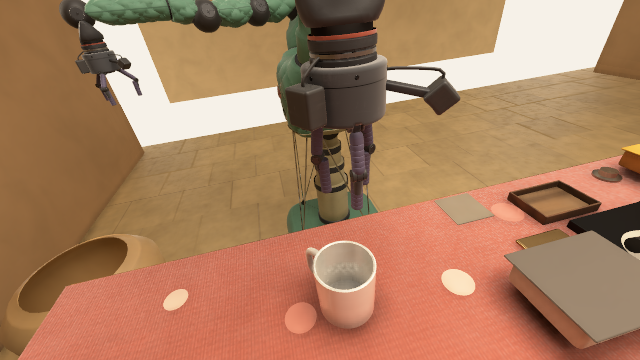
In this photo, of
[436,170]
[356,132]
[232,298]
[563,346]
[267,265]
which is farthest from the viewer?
[436,170]

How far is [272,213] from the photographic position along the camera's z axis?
1874mm

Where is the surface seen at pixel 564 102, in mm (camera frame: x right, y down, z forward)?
(2732, -866, 3006)

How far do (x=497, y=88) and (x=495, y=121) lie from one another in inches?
48.10

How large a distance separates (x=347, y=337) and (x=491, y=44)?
682.2cm

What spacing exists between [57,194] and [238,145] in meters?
1.499

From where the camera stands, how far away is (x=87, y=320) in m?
0.453

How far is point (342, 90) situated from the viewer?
0.232 meters

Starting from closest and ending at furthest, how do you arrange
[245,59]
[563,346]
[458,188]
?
[563,346] → [458,188] → [245,59]

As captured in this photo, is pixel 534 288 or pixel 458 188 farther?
pixel 458 188

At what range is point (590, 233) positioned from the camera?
0.413 metres

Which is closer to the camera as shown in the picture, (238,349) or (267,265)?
(238,349)

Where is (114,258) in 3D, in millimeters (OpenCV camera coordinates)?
(-1051, 401, 1376)

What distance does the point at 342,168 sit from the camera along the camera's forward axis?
1277mm

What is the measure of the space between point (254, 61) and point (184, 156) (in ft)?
8.496

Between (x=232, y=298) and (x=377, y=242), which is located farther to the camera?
(x=377, y=242)

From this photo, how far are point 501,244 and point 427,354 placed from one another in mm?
264

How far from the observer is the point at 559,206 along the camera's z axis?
56.0 cm

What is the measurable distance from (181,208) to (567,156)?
9.874 feet

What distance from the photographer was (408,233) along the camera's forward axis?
0.546 metres

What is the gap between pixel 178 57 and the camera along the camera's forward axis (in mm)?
4359

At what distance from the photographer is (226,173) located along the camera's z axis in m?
2.412

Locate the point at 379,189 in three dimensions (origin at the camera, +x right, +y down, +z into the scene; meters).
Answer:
(0.439, 0.070, 1.986)
